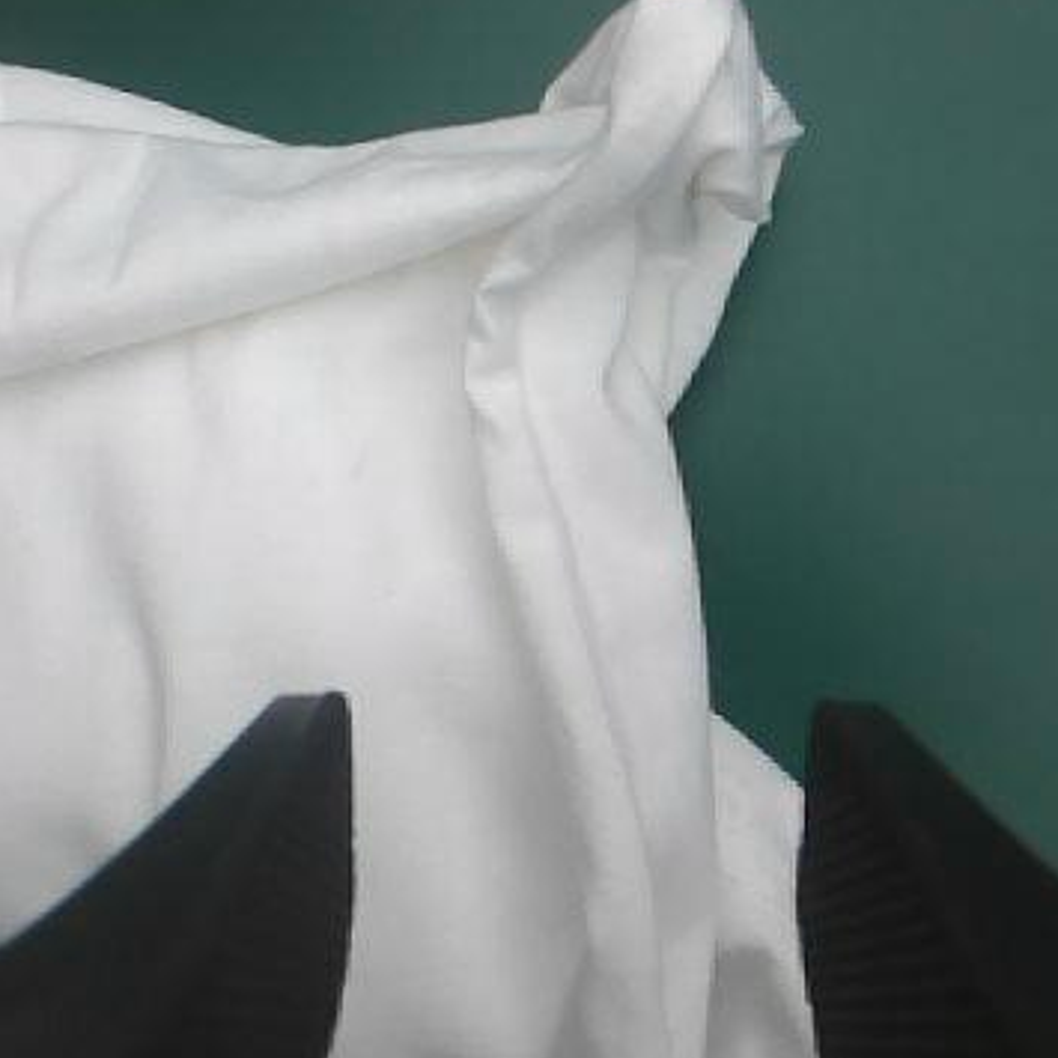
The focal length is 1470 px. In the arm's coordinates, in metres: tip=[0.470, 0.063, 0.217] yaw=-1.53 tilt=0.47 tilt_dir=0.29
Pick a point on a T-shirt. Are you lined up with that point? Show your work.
T-shirt: at (61, 457)
Going straight down, the gripper lands at: (647, 697)
Offset right in the picture ≈ -0.095 m
Offset up in the picture ≈ 0.035 m
Picture right, in the arm's axes = (cos(yaw), sin(yaw)) = (cos(-1.53), sin(-1.53)) = (0.041, -0.999)
Picture up, in the arm's axes = (-sin(yaw), cos(yaw)) = (0.999, 0.041)
Move = offset right × picture right + offset up × picture up = -0.095 × (0.041, -0.999) + 0.035 × (0.999, 0.041) = (0.031, 0.096) m
Target = tip + move = (0.470, 0.063) + (0.031, 0.096) = (0.501, 0.159) m
Distance to move = √(0.031² + 0.096²) = 0.101 m
Lined up (within 0.02 m)? 0.101 ≥ 0.02, so no
